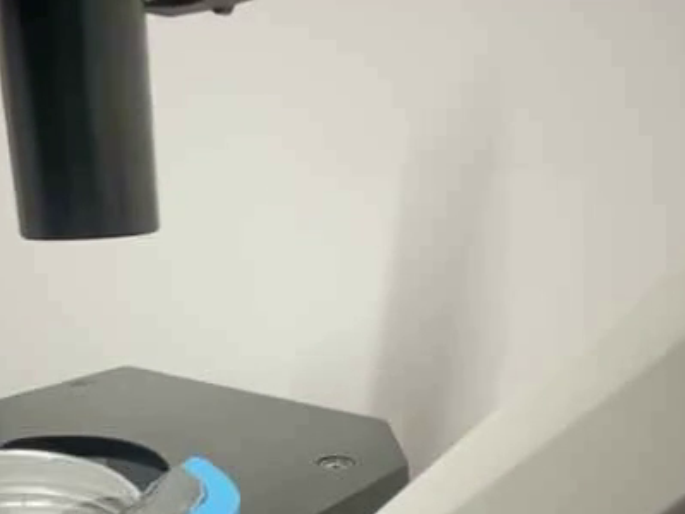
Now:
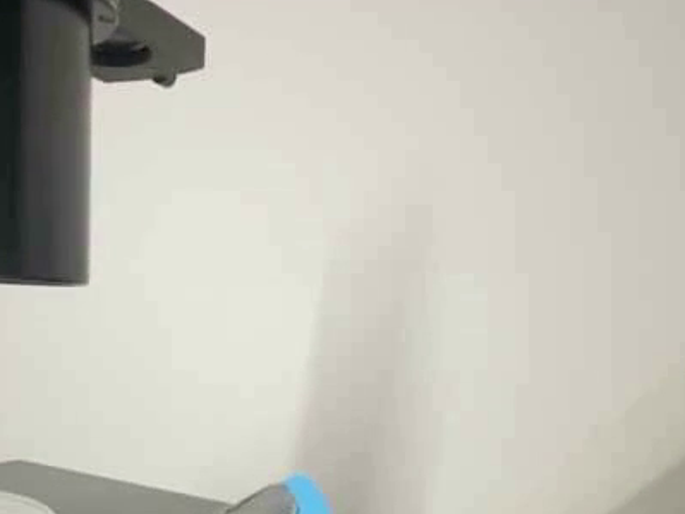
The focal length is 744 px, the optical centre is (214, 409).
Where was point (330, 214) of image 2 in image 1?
[389, 215]
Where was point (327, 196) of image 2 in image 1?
[385, 200]
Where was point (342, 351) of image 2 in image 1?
[405, 341]
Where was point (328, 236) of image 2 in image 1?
[389, 236]
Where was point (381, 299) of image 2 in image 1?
[439, 293]
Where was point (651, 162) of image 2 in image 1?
[681, 158]
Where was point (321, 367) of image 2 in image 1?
[387, 356]
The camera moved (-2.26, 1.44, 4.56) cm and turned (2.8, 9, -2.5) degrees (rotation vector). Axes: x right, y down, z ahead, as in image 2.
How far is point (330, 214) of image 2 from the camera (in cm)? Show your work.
Same point in image 1: (389, 215)
Lens distortion: small
With the camera's turn undone = (389, 215) rotated by (-2.8, -9, 2.5) degrees = (275, 263)
Disparity in x = 275 − 330 = -55 px
Pixels from centre = 275 − 214 = 61 px
Depth = (focal length × move right − pixels from centre × move ahead) / disparity = (744 × (-2.26) − 61 × 4.56) / (-55) = (-1681.44 − 278.16) / (-55) = -1959.6 / (-55) = 35.6 cm
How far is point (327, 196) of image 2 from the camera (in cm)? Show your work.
Same point in image 1: (385, 200)
Lens distortion: small
With the camera's turn undone = (385, 200) rotated by (-2.8, -9, 2.5) degrees = (272, 248)
Disparity in x = 272 − 327 = -55 px
Pixels from centre = 272 − 214 = 58 px
Depth = (focal length × move right − pixels from centre × move ahead) / disparity = (744 × (-2.26) − 58 × 4.56) / (-55) = (-1681.44 − 264.48) / (-55) = -1945.92 / (-55) = 35.4 cm
